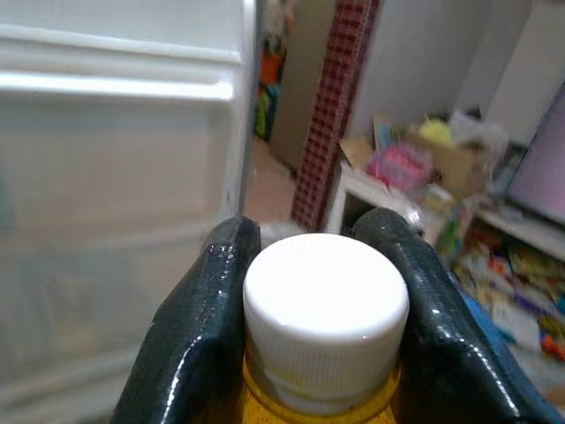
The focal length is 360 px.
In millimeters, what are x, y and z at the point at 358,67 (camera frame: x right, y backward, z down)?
(298, -1379, -543)

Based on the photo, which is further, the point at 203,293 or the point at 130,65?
the point at 130,65

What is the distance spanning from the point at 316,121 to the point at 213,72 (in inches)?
44.49

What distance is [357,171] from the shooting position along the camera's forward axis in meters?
1.436

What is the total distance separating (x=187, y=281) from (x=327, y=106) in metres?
1.479

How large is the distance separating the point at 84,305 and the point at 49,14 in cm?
39.0

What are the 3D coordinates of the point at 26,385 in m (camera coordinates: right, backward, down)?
(-0.390, -0.545, 0.272)

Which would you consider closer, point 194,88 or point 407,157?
point 194,88

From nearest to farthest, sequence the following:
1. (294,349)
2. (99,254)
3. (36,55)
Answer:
(294,349) < (36,55) < (99,254)

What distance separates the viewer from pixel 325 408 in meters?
0.062

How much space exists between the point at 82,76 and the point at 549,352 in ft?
5.215

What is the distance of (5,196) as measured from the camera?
42.5 centimetres

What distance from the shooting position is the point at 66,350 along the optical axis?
1.825 feet

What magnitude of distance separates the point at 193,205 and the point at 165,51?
23.5 centimetres

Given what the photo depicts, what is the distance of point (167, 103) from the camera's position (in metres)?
0.432

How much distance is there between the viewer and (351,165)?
1468mm

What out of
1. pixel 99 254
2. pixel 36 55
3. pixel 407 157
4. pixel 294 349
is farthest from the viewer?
pixel 407 157

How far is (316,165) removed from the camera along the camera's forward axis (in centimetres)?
158.1

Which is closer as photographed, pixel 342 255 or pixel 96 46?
pixel 342 255

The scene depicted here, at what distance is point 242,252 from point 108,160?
44.8cm

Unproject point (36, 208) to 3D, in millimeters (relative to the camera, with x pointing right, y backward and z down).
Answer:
(-310, -449, 0)

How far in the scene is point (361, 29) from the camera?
1.291 metres

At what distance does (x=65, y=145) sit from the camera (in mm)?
425
